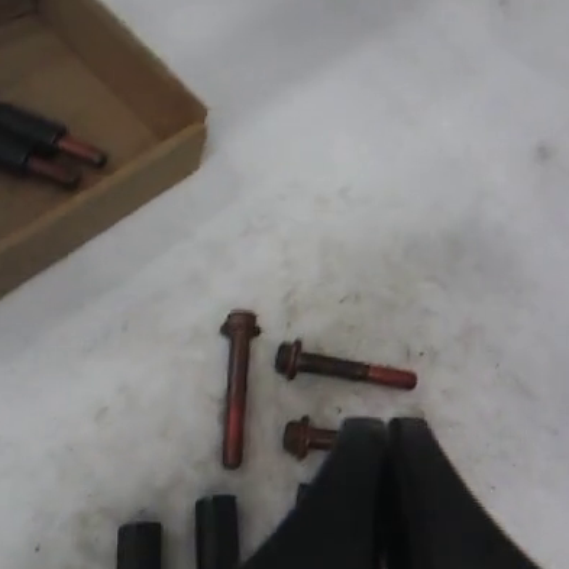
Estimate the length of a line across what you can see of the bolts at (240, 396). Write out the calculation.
Physical size ≈ 7.3 cm
Edge pixels: (240, 310), (240, 465)
Size in the image = 465 − 310 = 155 px
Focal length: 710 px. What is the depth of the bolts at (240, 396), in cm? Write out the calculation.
Depth = focal length × physical size ÷ size in the image = 710 × 7.3 ÷ 155 = 33.4 cm
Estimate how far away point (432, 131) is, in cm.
46.1
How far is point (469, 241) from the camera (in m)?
0.427
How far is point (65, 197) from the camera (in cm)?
37.3
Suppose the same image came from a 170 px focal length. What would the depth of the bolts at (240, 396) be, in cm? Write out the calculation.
Depth = focal length × physical size ÷ size in the image = 170 × 7.3 ÷ 155 = 8.0 cm
